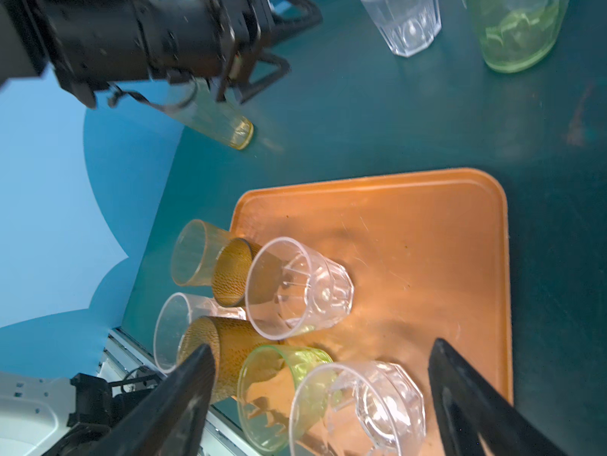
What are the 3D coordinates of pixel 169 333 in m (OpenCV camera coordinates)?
(-0.174, 0.128, 0.355)

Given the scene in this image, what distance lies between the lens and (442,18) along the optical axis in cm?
30.3

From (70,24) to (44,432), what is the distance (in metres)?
0.36

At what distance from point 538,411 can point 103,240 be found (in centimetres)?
80.3

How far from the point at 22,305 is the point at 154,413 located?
2.439 feet

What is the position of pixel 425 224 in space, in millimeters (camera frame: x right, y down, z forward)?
(125, -4, 256)

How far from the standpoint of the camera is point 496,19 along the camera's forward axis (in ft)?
0.63

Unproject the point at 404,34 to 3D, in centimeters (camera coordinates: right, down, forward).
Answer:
(12.4, -22.3, 29.4)

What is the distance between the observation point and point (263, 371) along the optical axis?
256 mm

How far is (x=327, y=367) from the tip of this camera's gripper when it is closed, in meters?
0.11

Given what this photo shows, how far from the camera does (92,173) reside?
62.2 centimetres

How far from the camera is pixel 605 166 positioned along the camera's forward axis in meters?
0.18

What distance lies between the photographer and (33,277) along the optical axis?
0.57 m

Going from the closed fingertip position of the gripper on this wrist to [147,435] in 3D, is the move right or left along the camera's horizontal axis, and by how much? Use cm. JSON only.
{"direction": "left", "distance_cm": 4.0}

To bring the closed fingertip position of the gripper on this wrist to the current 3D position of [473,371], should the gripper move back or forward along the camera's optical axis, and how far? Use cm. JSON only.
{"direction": "back", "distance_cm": 1.9}

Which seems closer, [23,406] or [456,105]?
[456,105]

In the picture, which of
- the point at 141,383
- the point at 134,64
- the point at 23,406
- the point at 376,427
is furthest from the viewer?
the point at 141,383

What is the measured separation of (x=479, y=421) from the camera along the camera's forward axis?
2.71 inches

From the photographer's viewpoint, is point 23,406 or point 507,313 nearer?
point 507,313

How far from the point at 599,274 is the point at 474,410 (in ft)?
0.65

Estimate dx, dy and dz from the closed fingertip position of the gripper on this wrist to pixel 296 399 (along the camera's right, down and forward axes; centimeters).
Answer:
(-0.8, 7.6, 10.4)

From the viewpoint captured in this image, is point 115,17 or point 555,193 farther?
point 555,193

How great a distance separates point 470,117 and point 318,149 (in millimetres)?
197

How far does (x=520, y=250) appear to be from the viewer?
0.21m

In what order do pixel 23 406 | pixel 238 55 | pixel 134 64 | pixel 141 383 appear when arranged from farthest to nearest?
pixel 141 383, pixel 23 406, pixel 238 55, pixel 134 64

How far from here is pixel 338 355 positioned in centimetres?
28.3

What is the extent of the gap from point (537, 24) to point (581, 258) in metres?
0.18
